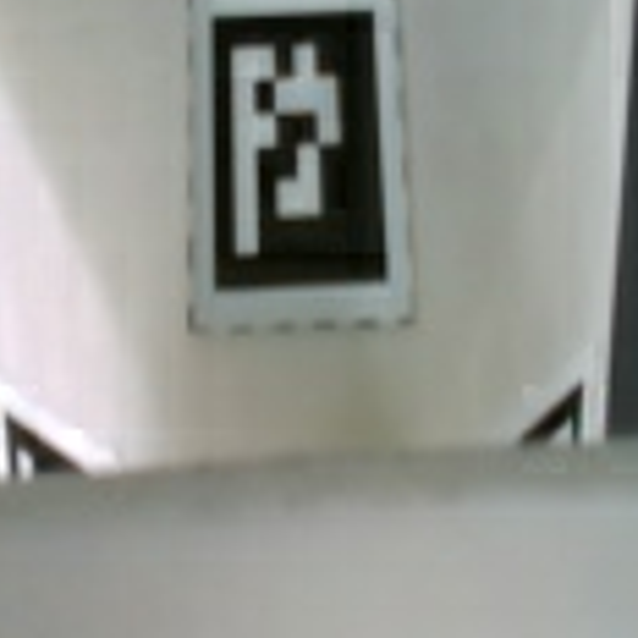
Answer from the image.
The camera is separated from point column 547, row 343 by 0.114 meters.
Looking through the camera, point column 162, row 13 is about 0.106 meters away.
Point column 222, row 200 has a depth from the camera of 0.108 meters.
Relative to the camera, point column 13, row 173 sits at a depth of 0.106 meters.
